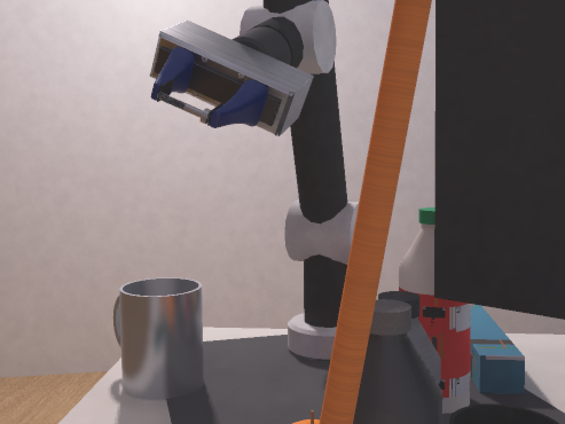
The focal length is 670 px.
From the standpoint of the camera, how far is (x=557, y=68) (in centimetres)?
52.8

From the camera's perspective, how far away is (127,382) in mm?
694

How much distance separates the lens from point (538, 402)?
26.46 inches

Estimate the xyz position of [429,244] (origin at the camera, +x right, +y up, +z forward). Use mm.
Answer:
(139, -31, 645)

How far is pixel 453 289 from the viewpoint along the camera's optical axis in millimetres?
606

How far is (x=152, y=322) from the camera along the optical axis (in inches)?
26.50

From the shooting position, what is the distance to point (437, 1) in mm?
586

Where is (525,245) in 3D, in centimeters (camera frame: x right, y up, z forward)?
(20.0, -2.7, 56.1)

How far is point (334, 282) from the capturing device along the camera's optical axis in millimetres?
797

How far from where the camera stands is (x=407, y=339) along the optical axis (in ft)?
1.293

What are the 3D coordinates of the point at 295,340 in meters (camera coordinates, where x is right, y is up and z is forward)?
(0.015, -0.152, 0.805)

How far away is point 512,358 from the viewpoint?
689 millimetres
